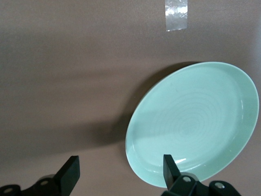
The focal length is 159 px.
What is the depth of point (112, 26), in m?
0.149
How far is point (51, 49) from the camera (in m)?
0.144
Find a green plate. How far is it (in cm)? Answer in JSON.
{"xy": [191, 122], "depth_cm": 21.6}
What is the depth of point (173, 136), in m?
0.218
